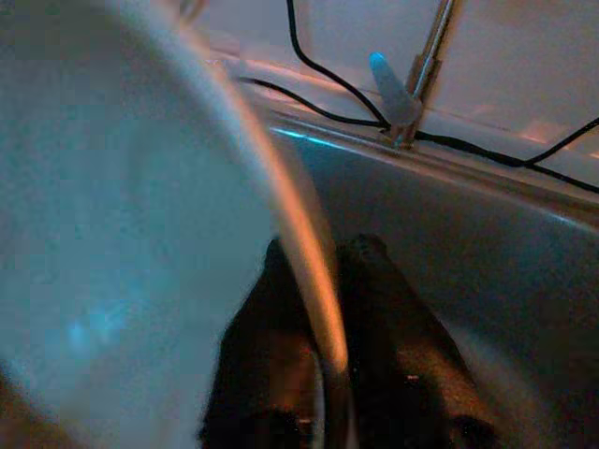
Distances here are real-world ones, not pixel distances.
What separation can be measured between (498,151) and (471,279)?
0.160m

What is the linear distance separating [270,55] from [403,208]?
25.1 cm

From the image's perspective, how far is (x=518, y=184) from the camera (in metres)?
0.379

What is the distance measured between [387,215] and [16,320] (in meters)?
0.320

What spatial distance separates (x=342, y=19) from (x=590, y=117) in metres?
0.296

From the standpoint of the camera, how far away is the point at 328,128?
0.397 m

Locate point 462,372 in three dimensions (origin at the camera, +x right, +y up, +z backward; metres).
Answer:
(0.026, -0.025, -0.058)

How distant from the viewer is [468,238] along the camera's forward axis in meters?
0.376

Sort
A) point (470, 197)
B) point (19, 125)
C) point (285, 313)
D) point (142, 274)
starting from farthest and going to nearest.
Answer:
point (470, 197)
point (142, 274)
point (19, 125)
point (285, 313)

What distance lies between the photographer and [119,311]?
14.7 centimetres

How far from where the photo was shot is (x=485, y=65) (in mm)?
411

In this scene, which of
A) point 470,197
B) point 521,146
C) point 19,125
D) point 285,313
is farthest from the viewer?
point 521,146

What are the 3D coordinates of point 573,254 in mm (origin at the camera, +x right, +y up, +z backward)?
(251, -35, -337)

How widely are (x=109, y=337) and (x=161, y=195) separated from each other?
6.8 centimetres

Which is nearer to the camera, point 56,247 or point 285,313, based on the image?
point 285,313

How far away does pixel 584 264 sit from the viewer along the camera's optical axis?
0.332 metres

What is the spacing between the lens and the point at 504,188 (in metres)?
0.367

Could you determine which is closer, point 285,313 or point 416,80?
point 285,313

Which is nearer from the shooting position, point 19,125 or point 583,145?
point 19,125

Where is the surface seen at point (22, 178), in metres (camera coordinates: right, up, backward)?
(-0.099, 0.014, -0.130)

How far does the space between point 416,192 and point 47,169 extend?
0.322m

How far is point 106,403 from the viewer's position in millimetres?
146

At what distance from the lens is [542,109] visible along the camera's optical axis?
0.415 metres
